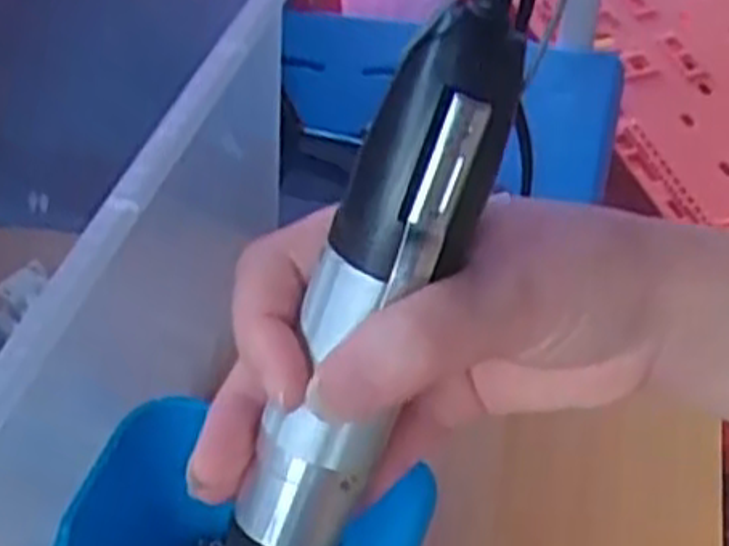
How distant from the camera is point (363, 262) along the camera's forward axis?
249 millimetres

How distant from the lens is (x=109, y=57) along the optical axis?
0.545 metres

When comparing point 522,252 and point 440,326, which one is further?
point 522,252

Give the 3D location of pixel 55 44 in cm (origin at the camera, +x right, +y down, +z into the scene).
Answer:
(-15.9, -11.8, 58.1)

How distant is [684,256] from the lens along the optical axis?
0.897 feet

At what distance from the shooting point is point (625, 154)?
987 mm

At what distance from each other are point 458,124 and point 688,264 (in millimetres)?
78

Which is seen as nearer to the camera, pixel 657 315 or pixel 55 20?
pixel 657 315

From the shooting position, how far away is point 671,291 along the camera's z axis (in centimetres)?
26.3

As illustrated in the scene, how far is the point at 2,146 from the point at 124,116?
0.290ft

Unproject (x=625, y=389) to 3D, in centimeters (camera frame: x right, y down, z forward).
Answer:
(7.2, 3.2, 28.6)

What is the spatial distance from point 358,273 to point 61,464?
18.0 centimetres

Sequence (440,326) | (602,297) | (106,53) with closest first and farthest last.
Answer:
1. (440,326)
2. (602,297)
3. (106,53)

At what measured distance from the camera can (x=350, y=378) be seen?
0.234m

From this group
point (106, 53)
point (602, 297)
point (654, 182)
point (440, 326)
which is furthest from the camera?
point (654, 182)

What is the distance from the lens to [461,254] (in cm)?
25.1

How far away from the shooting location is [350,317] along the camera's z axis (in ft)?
0.838

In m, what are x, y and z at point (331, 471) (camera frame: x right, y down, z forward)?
(-0.008, 0.050, 0.268)

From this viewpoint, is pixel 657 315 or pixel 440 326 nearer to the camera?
pixel 440 326

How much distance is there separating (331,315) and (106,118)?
324 mm

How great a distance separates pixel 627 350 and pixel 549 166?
70.9 centimetres

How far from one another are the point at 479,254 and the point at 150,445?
0.514ft

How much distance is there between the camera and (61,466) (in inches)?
14.99
